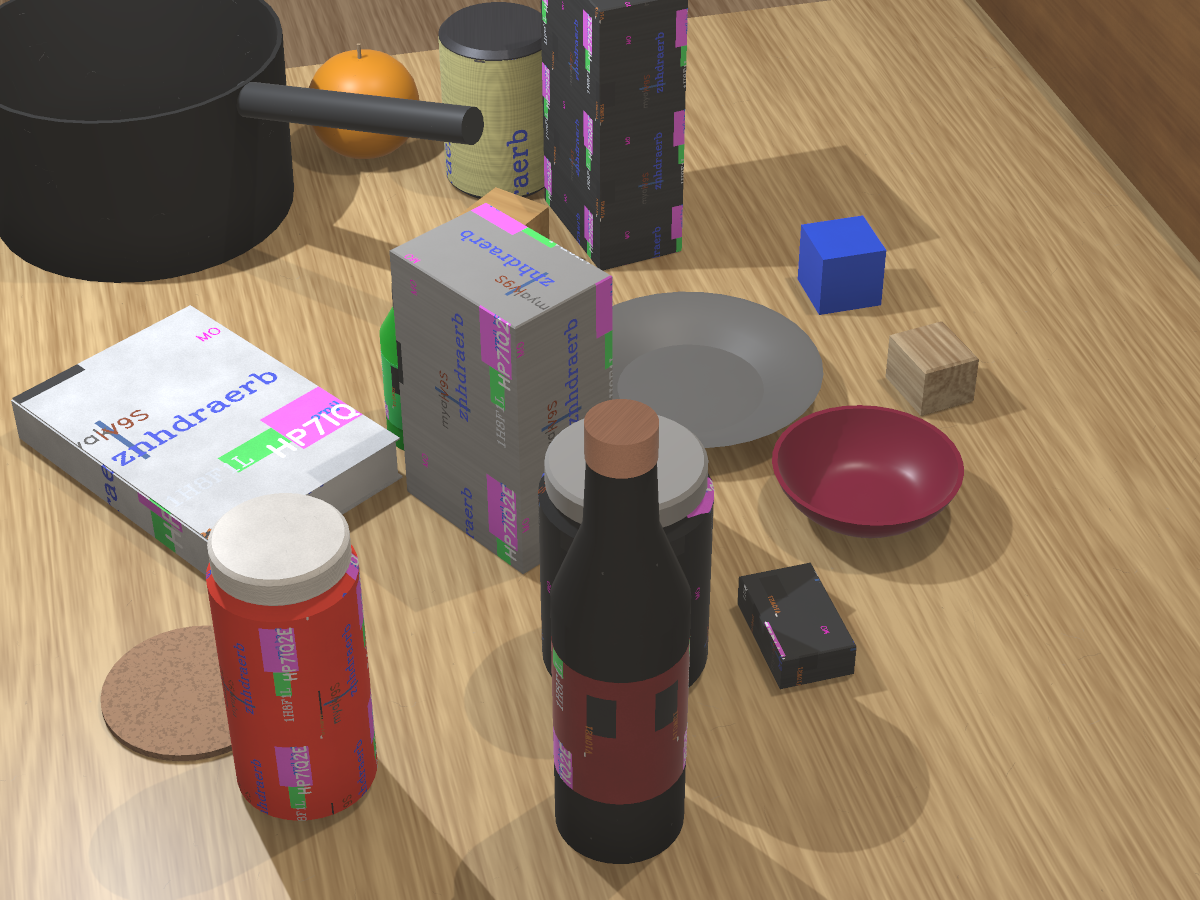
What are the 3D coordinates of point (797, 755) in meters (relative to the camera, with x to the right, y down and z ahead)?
(0.094, 0.146, 1.041)

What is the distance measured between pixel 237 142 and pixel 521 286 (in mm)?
338

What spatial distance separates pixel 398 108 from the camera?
1254 mm

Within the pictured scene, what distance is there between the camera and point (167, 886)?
979mm

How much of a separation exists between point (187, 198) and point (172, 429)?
0.197m

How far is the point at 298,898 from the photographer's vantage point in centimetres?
97.4

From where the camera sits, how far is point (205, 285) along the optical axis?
135.3 centimetres

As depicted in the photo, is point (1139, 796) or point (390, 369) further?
point (390, 369)

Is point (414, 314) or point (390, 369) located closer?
point (414, 314)

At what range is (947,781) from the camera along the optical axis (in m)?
1.028

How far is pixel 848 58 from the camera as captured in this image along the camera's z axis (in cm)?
157.9

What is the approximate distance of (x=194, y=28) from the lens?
1.455 metres

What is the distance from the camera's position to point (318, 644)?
93.9 cm

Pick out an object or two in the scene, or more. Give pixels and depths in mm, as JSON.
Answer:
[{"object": "can", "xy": [504, 91], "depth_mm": 1374}, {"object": "jar", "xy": [292, 655], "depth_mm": 937}]

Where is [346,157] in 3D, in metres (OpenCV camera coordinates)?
(-0.171, -0.198, 1.472)

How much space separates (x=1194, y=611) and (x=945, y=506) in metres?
0.137

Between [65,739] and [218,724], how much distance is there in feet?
0.242

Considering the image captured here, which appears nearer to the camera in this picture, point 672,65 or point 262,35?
point 672,65
